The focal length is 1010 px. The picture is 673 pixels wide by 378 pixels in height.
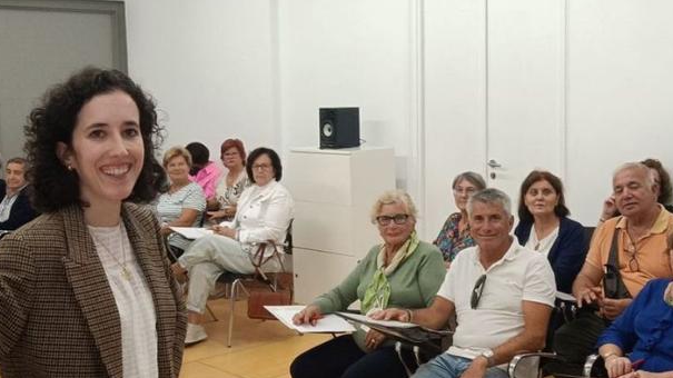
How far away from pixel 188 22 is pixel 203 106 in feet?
2.54

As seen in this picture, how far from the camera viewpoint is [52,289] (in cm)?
174

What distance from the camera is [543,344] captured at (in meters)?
3.85

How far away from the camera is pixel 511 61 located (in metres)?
6.81

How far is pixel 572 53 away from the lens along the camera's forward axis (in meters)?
6.37

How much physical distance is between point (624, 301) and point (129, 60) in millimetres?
7032

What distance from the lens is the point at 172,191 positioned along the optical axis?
8.23 metres

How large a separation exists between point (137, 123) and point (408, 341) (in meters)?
2.29

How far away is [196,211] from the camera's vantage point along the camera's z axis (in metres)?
7.91

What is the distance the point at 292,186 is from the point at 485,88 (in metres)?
1.72

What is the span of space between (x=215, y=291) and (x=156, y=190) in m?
5.13

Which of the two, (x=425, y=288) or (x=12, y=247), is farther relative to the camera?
(x=425, y=288)

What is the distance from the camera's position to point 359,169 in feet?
24.1

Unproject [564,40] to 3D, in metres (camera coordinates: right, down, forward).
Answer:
(1.45, -0.94, 6.41)

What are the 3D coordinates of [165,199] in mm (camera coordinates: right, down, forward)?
(-1356, 89, 8102)

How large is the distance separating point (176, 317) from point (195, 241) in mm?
5192

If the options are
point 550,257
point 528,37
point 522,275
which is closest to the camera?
point 522,275

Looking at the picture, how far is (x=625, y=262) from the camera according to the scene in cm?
461

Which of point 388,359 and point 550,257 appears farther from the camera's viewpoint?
point 550,257

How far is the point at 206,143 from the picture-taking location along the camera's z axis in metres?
9.45

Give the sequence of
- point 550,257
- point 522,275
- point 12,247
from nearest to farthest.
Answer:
1. point 12,247
2. point 522,275
3. point 550,257

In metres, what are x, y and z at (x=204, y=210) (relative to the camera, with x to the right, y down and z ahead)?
(-1.04, 0.17, 8.01)

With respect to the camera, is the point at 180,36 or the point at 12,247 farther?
the point at 180,36
